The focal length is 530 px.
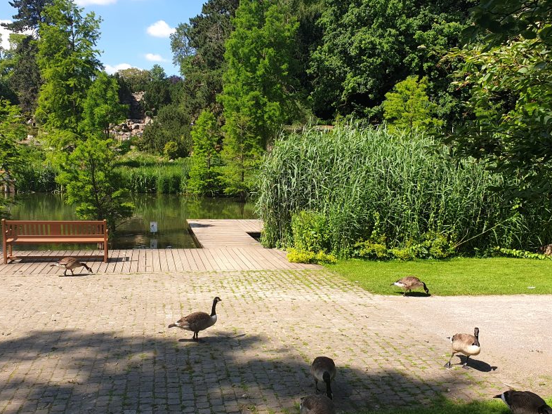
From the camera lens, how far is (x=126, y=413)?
582 cm

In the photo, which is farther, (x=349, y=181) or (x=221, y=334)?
(x=349, y=181)

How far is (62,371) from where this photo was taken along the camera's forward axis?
7.07 metres

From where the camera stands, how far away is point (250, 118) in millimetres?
38910

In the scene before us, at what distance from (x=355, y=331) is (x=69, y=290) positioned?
6.70 metres

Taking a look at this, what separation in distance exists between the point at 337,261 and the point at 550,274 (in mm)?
5724

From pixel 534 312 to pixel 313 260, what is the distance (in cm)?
661

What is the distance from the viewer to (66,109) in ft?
92.6

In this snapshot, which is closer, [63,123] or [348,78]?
[63,123]

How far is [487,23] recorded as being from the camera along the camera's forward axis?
311 cm

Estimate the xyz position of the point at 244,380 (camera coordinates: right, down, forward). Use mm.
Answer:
(-405, 2257, 6806)

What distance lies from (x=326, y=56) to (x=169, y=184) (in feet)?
55.5

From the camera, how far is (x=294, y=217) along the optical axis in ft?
55.1

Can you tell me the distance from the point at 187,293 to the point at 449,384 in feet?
21.4

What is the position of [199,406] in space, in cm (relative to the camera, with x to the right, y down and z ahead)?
(-87, 229, 601)

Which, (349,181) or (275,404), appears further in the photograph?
(349,181)

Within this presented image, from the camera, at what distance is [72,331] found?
891 centimetres

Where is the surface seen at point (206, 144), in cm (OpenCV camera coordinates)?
(-545, -494, 4191)

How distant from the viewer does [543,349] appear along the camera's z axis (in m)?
8.02

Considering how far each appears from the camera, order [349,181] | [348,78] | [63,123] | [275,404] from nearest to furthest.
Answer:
[275,404] → [349,181] → [63,123] → [348,78]

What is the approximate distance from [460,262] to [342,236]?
3545mm

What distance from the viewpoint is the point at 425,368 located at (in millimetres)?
7276

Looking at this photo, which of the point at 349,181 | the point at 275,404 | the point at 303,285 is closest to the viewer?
the point at 275,404
